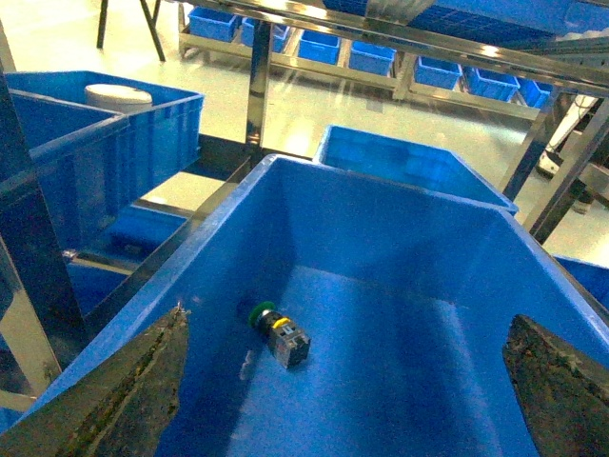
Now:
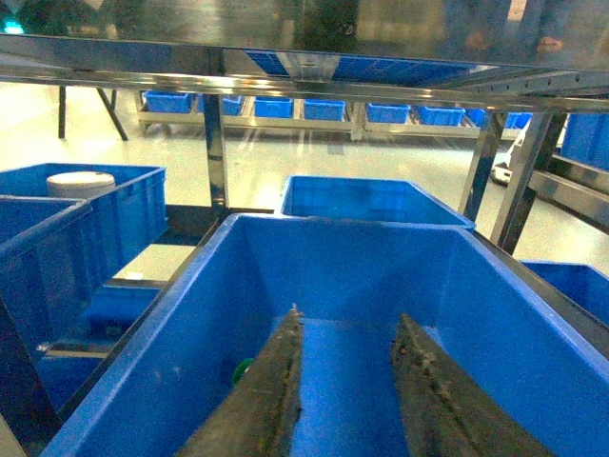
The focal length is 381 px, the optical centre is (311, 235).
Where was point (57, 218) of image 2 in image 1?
[96, 128]
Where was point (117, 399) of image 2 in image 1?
[148, 319]
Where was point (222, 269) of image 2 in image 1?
[254, 209]
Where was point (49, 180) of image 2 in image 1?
[87, 88]
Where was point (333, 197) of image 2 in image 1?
[370, 155]
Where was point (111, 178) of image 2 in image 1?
[149, 97]
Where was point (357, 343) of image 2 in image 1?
[373, 305]
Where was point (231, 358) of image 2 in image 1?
[248, 297]
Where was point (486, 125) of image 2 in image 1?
[547, 106]
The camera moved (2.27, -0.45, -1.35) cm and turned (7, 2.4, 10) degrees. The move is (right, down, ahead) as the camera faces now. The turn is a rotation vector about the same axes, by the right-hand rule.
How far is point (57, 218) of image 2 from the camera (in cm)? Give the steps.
Same point in image 1: (96, 128)
Lens distortion: small
Without the rotation = (96, 128) rotated by (-7, -2.4, -10) degrees = (68, 215)
Disparity in x = 68 - 57 = 11 px
Pixels from centre = 68 - 311 = -243 px
Depth = (focal length * move right - pixels from centre * move ahead) / disparity = (381 * 2.27 - (-243) * (-1.35)) / 11 = (864.87 - 328.05) / 11 = 536.82 / 11 = 48.8 cm
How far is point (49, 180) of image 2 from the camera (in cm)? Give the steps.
Same point in image 1: (87, 88)
Lens distortion: small
Without the rotation = (87, 88) rotated by (-7, -2.4, -10) degrees = (55, 177)
Disparity in x = 55 - 49 = 6 px, too small to triangulate
Depth by eye ~ 88.0 cm
